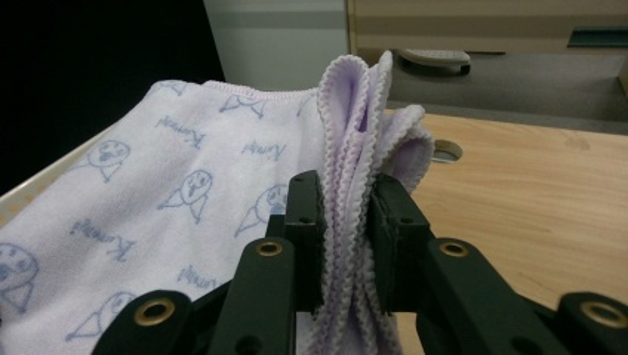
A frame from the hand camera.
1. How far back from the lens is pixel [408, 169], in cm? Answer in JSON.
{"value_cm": 11.6}
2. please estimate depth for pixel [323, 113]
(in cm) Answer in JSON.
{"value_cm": 10.1}
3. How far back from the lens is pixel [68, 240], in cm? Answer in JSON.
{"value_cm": 12.0}
